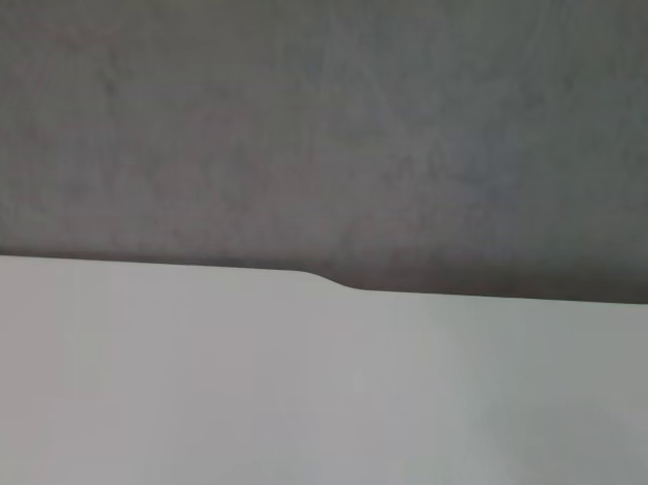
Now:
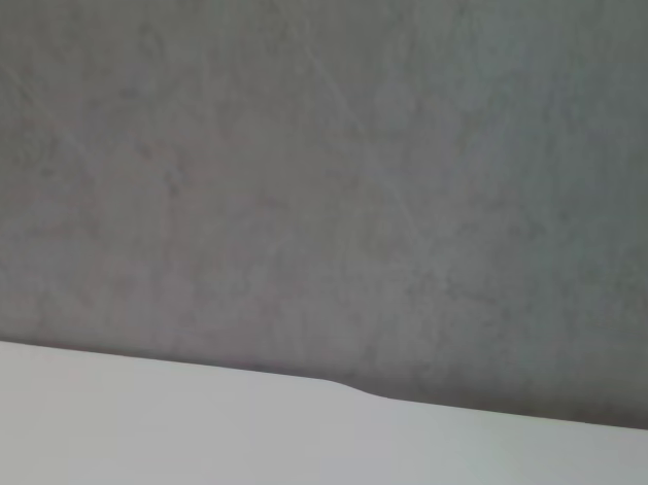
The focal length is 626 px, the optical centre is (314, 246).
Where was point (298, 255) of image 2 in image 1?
[257, 148]
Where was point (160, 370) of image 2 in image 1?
[126, 273]
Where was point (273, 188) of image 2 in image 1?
[219, 76]
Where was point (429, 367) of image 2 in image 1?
[409, 249]
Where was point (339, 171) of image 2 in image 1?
[294, 50]
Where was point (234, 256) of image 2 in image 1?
[186, 154]
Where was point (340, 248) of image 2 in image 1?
[304, 138]
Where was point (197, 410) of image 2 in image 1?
[157, 327]
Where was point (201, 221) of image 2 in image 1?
[142, 119]
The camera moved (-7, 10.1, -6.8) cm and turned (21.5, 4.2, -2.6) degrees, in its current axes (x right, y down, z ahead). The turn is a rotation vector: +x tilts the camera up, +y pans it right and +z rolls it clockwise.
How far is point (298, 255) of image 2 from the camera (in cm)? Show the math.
Same point in image 1: (257, 148)
Lens distortion: small
Corrected for the turn = (257, 148) rotated by (-21.5, -4.2, 2.6) degrees = (208, 383)
Shift in y = 383 - 255 = 128 px
Pixels from centre = 383 - 246 = 137 px
Depth = (focal length * move down - pixels from centre * move ahead) / shift = (626 * 10.1 - 137 * (-6.8)) / 128 = (6322.6 - (-931.6)) / 128 = 7254.2 / 128 = 56.7 cm
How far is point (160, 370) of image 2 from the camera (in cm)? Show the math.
Same point in image 1: (126, 273)
Lens distortion: small
Corrected for the turn = (126, 273) rotated by (-21.5, -4.2, 2.6) degrees = (47, 517)
Shift in y = 517 - 370 = 147 px
Pixels from centre = 517 - 246 = 271 px
Depth = (focal length * move down - pixels from centre * move ahead) / shift = (626 * 10.1 - 271 * (-6.8)) / 147 = (6322.6 - (-1842.8)) / 147 = 8165.4 / 147 = 55.5 cm
